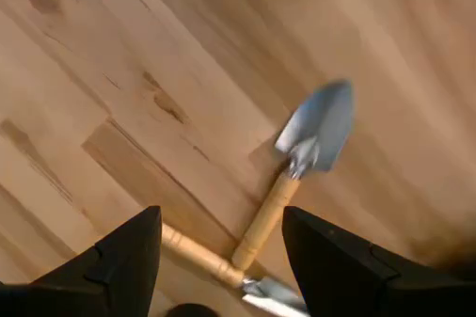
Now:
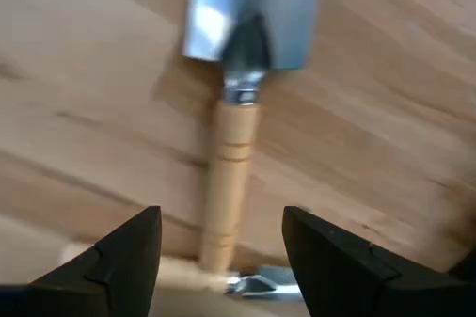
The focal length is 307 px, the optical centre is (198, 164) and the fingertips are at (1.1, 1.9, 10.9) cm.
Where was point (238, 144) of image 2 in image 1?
[283, 198]
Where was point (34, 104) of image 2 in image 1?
[183, 138]
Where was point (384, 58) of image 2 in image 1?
[369, 183]
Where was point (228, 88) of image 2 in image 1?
[289, 169]
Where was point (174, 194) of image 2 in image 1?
[234, 214]
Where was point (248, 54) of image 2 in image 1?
[306, 156]
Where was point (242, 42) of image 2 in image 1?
[303, 149]
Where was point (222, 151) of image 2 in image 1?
[272, 198]
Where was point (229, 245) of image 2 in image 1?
[254, 254]
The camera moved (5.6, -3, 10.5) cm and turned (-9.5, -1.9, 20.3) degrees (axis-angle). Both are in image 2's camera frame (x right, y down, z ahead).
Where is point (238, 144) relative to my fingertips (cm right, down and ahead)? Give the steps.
Same point in image 1: (283, 198)
Lens distortion: small
With the camera's turn undone = (283, 198) rotated by (9.5, 1.9, -20.3) degrees = (292, 114)
Shift in x = 292 - 238 = 54 px
Pixels from centre = 292 - 198 = 94 px
Depth = (focal length × move right - pixels from centre × move ahead) / shift = (307 × 5.6 - 94 × 10.5) / 54 = (1719.2 - 987) / 54 = 732.2 / 54 = 13.6 cm
Right of the camera = (x - centre x) × depth / focal length = (238 - 198) × 13.6 / 307 = 1.8 cm
Down from the camera = (y - centre y) × depth / focal length = (144 - 164) × 13.6 / 307 = -0.9 cm
From the fingertips = (right, down, depth) - fingertips = (1.8, -0.9, 13.6) - (1.1, 1.9, 10.9) = (0.7, -2.8, 2.7) cm
Would the fingertips close on that exact spot? no
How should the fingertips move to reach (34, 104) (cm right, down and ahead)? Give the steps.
Same point in image 1: (183, 138)
Lens distortion: small
With the camera's turn undone = (183, 138) rotated by (9.5, 1.9, -20.3) degrees = (175, 92)
Shift in x = 175 - 34 = 141 px
Pixels from centre = 175 - 198 = -23 px
Depth = (focal length × move right - pixels from centre × move ahead) / shift = (307 × 5.6 - (-23) × 10.5) / 141 = (1719.2 - (-241.5)) / 141 = 1960.7 / 141 = 13.9 cm
Right of the camera = (x - centre x) × depth / focal length = (34 - 198) × 13.9 / 307 = -7.4 cm
Down from the camera = (y - centre y) × depth / focal length = (104 - 164) × 13.9 / 307 = -2.7 cm
From the fingertips = (right, down, depth) - fingertips = (-7.4, -2.7, 13.9) - (1.1, 1.9, 10.9) = (-8.5, -4.6, 3.0) cm
Would the fingertips close on that exact spot? no
